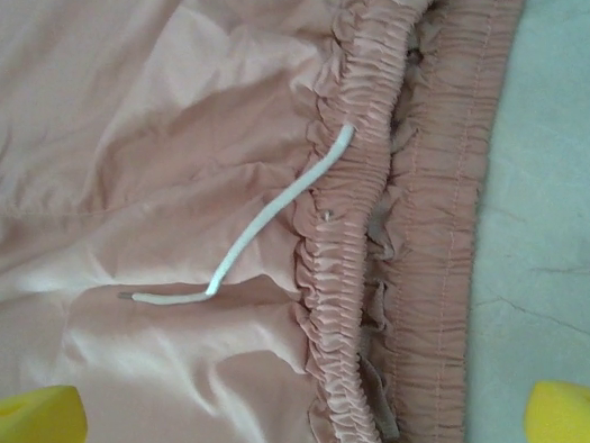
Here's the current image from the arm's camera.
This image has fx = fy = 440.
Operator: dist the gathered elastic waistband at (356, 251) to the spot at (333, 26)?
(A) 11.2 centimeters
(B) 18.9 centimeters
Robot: (A) 11.2 centimeters
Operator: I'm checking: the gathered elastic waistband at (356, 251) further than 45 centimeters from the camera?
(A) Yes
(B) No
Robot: (B) No
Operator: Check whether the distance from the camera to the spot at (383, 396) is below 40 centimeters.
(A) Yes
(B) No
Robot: (A) Yes
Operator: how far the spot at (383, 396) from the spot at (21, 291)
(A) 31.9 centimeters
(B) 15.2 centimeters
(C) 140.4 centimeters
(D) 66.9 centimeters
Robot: (A) 31.9 centimeters
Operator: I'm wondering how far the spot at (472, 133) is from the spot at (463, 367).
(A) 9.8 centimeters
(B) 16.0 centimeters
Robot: (A) 9.8 centimeters
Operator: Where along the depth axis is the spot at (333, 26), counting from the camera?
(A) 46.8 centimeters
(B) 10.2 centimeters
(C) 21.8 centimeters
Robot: (C) 21.8 centimeters
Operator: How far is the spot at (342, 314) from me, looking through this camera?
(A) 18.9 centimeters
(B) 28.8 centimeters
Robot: (A) 18.9 centimeters
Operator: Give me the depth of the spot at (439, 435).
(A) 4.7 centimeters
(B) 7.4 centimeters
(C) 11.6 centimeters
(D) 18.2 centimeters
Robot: (D) 18.2 centimeters
